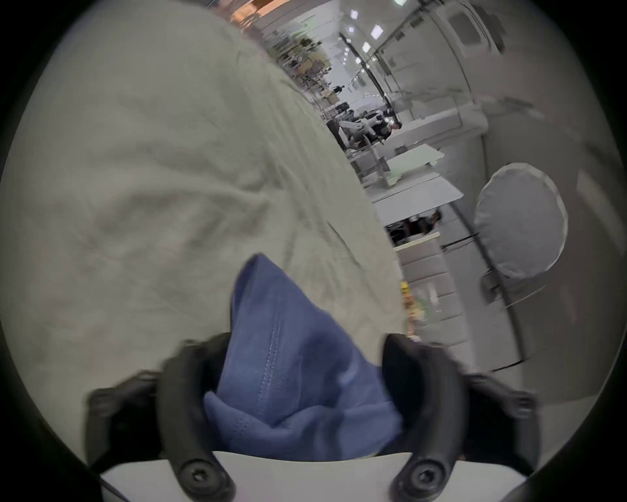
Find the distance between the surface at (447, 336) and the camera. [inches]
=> 31.2 inches
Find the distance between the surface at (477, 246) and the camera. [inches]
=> 46.1 inches
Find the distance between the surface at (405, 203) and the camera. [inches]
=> 116.3 inches
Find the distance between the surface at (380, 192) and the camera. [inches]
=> 145.2 inches
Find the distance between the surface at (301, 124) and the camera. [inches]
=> 15.2 inches
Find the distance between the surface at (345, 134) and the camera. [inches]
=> 135.9 inches
